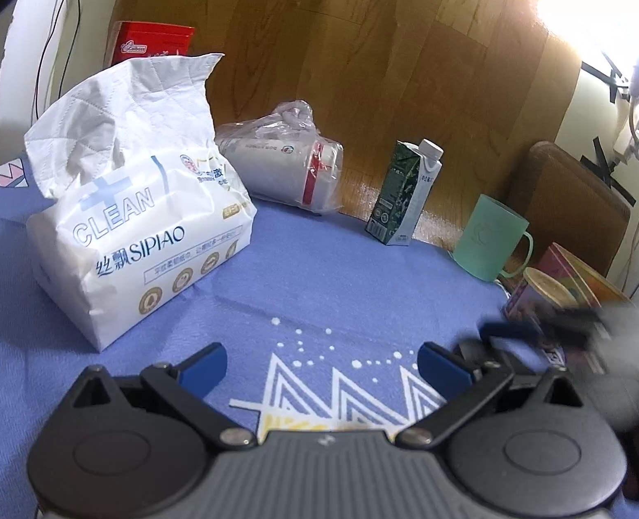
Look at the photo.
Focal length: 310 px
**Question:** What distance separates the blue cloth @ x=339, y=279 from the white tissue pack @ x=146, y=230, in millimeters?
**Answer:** 157 millimeters or so.

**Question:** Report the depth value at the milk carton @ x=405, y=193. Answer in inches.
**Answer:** I'd estimate 13.0 inches.

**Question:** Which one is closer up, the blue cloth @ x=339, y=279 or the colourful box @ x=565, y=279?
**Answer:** Pretty sure it's the blue cloth.

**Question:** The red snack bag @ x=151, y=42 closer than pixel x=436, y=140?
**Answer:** yes

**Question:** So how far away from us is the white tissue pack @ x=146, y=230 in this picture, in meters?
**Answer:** It's 0.133 meters away.

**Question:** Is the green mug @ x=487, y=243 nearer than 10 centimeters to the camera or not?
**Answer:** no

